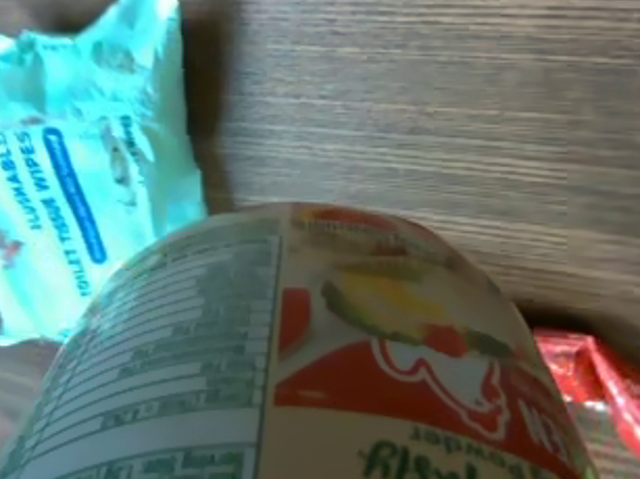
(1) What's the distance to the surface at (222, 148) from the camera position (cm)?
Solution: 20 centimetres
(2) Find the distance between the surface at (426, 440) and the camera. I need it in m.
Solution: 0.06 metres
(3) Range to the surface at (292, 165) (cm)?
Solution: 20 centimetres
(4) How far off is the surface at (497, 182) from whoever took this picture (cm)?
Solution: 18 centimetres
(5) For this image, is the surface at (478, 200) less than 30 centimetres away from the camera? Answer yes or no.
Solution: Yes
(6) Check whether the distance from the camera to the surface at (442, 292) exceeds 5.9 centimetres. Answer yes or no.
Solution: Yes
